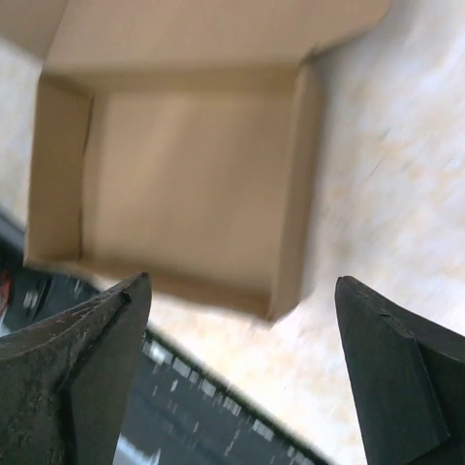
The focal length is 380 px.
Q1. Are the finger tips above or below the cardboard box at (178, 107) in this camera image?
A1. below

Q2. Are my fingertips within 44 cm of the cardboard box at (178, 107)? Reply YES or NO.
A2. YES

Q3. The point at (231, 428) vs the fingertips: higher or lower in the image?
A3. lower

